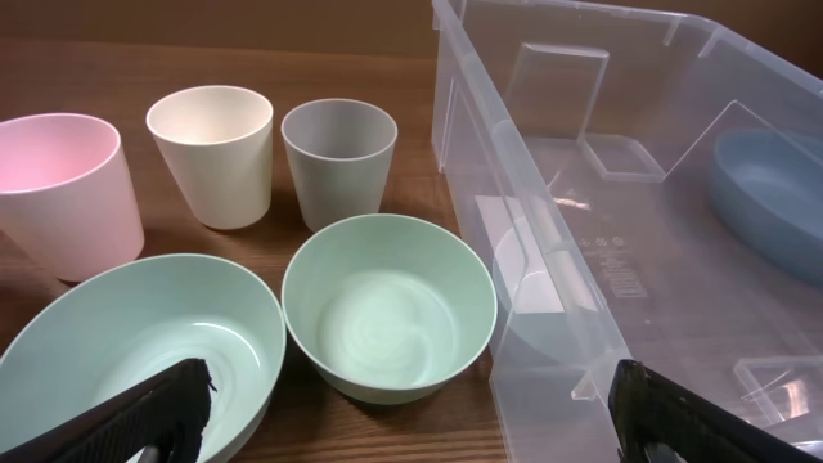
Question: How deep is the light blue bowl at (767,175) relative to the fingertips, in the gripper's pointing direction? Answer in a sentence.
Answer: Measured along the approach axis, the fingertips are short of the light blue bowl at (767,175) by 25.8 cm.

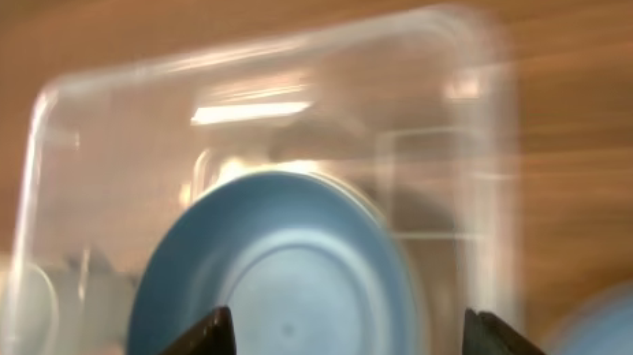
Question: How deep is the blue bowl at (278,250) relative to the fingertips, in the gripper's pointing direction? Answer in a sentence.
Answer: Measured along the approach axis, the fingertips are short of the blue bowl at (278,250) by 21.3 cm.

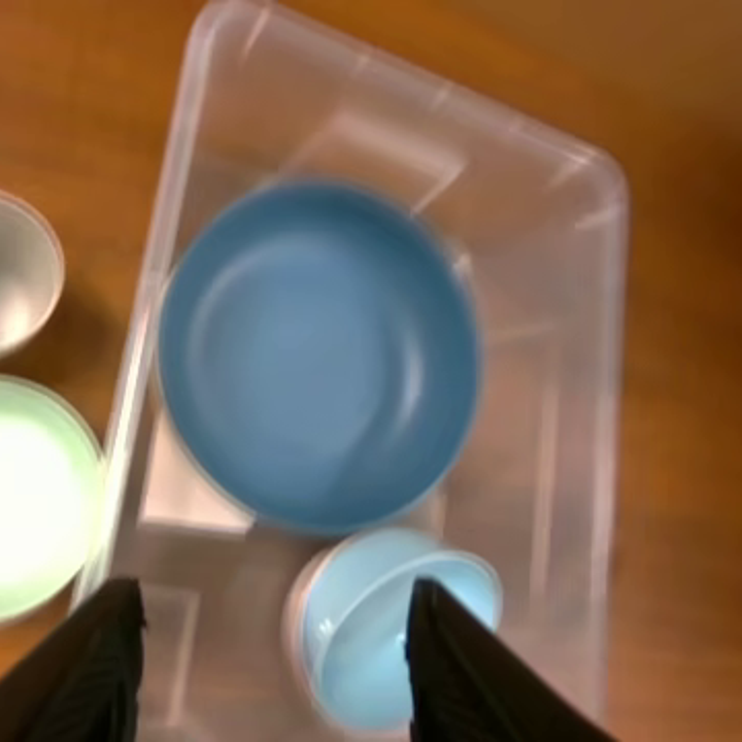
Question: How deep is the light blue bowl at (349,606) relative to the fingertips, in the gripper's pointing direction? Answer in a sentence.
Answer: Measured along the approach axis, the fingertips are short of the light blue bowl at (349,606) by 22.1 cm.

